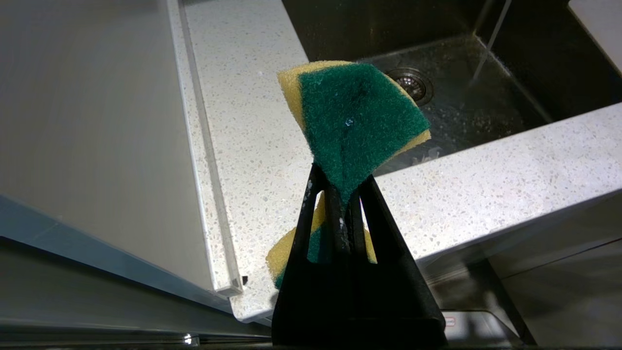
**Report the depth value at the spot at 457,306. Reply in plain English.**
Relative to the camera, the spot at 457,306 sits at a depth of 105.6 centimetres.

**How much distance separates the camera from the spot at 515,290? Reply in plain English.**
The scene depth at the spot at 515,290 is 99.1 centimetres.

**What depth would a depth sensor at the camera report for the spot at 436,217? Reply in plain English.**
The camera is separated from the spot at 436,217 by 32.7 centimetres.

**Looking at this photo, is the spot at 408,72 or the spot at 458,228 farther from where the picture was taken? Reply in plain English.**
Of the pair the spot at 408,72 and the spot at 458,228, the one farther out is the spot at 408,72.

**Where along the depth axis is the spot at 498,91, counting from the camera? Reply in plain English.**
Looking through the camera, the spot at 498,91 is about 71.7 centimetres away.

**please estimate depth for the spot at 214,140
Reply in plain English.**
The camera's distance to the spot at 214,140 comes out to 35.5 centimetres.

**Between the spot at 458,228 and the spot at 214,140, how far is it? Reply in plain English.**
From the spot at 214,140 to the spot at 458,228 it is 27.8 centimetres.

